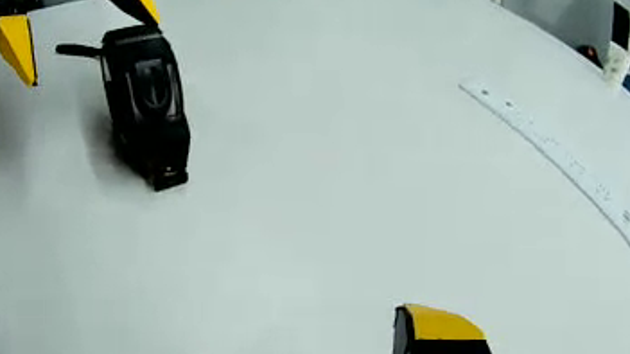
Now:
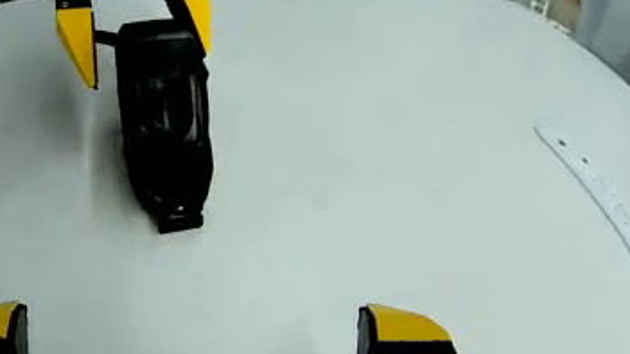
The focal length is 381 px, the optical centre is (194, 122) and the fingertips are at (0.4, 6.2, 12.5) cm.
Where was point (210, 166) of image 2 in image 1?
[188, 136]
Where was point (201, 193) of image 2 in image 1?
[184, 156]
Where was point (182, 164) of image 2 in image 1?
[167, 134]
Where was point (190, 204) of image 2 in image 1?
[177, 164]
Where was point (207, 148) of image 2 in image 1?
[184, 121]
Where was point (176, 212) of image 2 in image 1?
[167, 171]
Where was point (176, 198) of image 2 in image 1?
[165, 160]
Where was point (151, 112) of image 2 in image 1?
[142, 93]
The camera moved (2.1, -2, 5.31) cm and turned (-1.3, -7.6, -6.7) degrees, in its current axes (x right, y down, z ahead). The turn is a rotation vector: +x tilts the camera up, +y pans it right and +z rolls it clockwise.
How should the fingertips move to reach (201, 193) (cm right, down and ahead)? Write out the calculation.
In image 1: (184, 156)
Lens distortion: small
Without the rotation = (184, 156) rotated by (1.3, 7.6, 6.7) degrees = (231, 149)
Parallax in y = 149 − 193 = -44 px
Pixels from centre = 149 − 122 = 27 px
Depth = (focal length × move down − pixels from centre × move ahead) ÷ parallax = (381 × (-2) − 27 × 5.31) ÷ (-44) = (-762 − 143.37) ÷ (-44) = -905.37 ÷ (-44) = 20.6 cm
Right of the camera = (x − centre x) × depth ÷ focal length = (201 − 194) × 20.6 ÷ 381 = 0.4 cm
Down from the camera = (y − centre y) × depth ÷ focal length = (193 − 122) × 20.6 ÷ 381 = 3.8 cm
From the fingertips = (right, down, depth) − fingertips = (0.4, 3.8, 20.6) − (0.4, 6.2, 12.5) = (0.0, -2.4, 8.1) cm
If I closed now, would that point be between the fingertips? no
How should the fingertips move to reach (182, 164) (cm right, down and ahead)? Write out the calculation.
In image 1: (167, 134)
Lens distortion: small
Without the rotation = (167, 134) rotated by (1.3, 7.6, 6.7) degrees = (217, 125)
Parallax in y = 125 − 164 = -39 px
Pixels from centre = 125 − 122 = 3 px
Depth = (focal length × move down − pixels from centre × move ahead) ÷ parallax = (381 × (-2) − 3 × 5.31) ÷ (-39) = (-762 − 15.93) ÷ (-39) = -777.93 ÷ (-39) = 19.9 cm
Right of the camera = (x − centre x) × depth ÷ focal length = (182 − 194) × 19.9 ÷ 381 = -0.6 cm
Down from the camera = (y − centre y) × depth ÷ focal length = (164 − 122) × 19.9 ÷ 381 = 2.2 cm
From the fingertips = (right, down, depth) − fingertips = (-0.6, 2.2, 19.9) − (0.4, 6.2, 12.5) = (-1.0, -4.0, 7.4) cm
If I closed now, would that point be between the fingertips? no
